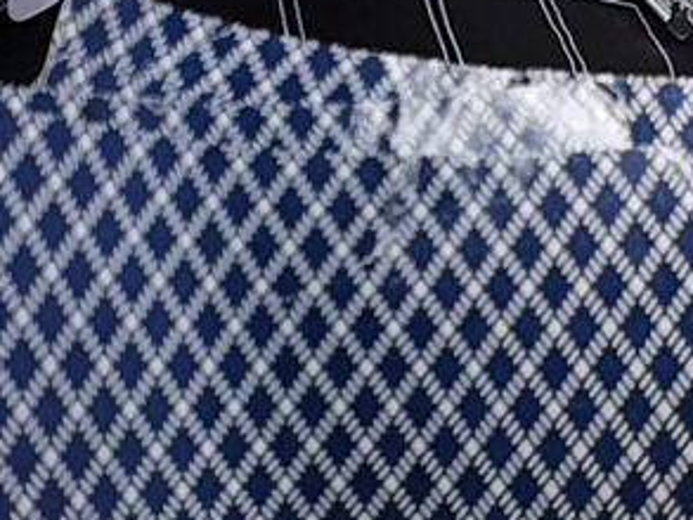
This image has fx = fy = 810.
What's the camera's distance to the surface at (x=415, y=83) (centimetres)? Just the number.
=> 5.9
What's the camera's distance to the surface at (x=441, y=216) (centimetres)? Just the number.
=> 5.7
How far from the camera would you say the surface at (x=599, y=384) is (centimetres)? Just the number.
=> 5.8
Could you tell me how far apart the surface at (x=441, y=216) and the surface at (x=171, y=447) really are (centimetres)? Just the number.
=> 2.4
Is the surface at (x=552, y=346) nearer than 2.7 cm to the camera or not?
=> no
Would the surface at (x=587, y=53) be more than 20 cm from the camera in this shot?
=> yes
